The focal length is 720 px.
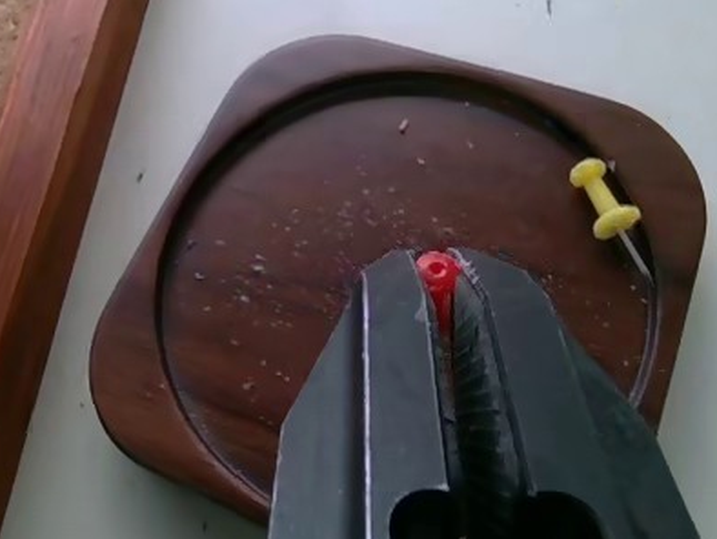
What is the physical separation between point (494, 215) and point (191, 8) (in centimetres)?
8.9

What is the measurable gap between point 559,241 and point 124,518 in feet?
0.281

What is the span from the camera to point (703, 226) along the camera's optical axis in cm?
12.1

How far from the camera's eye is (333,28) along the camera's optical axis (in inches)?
6.27

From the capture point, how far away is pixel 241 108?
137 millimetres

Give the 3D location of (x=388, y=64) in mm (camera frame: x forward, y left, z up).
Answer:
(138, -6, 40)

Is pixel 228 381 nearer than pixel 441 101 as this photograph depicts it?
Yes

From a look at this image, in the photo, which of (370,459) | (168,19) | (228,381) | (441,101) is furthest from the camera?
(168,19)

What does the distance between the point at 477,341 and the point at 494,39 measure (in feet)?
0.324

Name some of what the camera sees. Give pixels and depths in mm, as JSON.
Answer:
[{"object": "tray", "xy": [290, 264], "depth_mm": 124}, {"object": "yellow pushpin", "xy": [603, 197], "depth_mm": 123}, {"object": "red pushpin", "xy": [437, 272], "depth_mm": 96}]

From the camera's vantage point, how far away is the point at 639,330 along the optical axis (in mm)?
116

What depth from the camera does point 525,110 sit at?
0.134 metres

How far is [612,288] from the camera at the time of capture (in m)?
0.119

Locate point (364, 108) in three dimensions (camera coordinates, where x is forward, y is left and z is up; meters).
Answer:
(0.137, -0.001, 0.031)

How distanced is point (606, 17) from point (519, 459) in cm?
12.4

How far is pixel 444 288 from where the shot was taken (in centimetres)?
9.3

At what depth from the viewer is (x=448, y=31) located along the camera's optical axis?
157 millimetres

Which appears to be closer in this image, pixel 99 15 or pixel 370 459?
pixel 370 459
